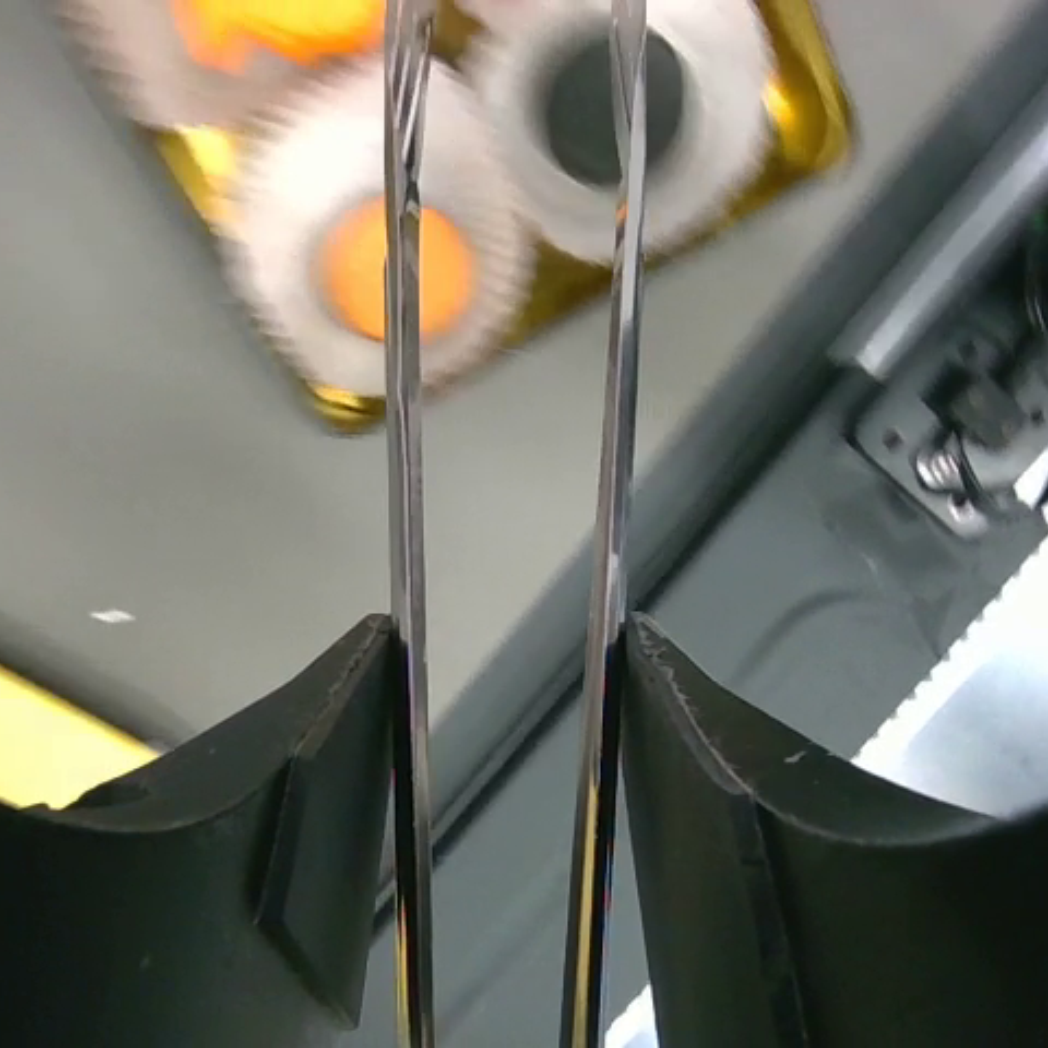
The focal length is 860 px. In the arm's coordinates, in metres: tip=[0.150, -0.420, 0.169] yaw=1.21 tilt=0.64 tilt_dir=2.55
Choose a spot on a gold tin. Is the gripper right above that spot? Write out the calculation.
Gold tin: pixel (806, 99)
Going straight down, the gripper lands at: (437, 472)
Error right in the image ≈ 0.106 m
Error up in the image ≈ 0.113 m
Image right, in the arm's axes = (cos(yaw), sin(yaw)) = (cos(1.21), sin(1.21)) = (0.353, 0.936)
Image up, in the arm's axes = (-sin(yaw), cos(yaw)) = (-0.936, 0.353)
Move = error right * image right + error up * image up = 0.106 * (0.353, 0.936) + 0.113 * (-0.936, 0.353) = (-0.068, 0.139) m
New position = tip + move = (0.150, -0.420) + (-0.068, 0.139) = (0.082, -0.281) m
Length of the move = sqrt((-0.068)^2 + 0.139^2) = 0.155 m
Lined up (within 0.02 m)? 0.155 >= 0.02, so no
